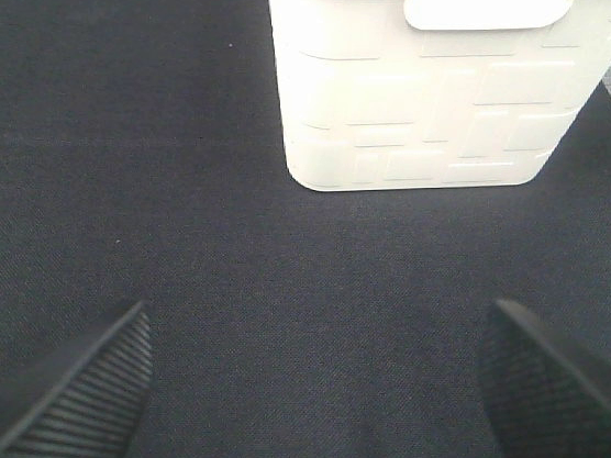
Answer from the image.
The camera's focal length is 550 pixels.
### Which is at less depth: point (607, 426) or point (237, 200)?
point (607, 426)

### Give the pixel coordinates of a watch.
no watch visible

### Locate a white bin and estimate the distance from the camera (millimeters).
(436, 74), 312 millimeters

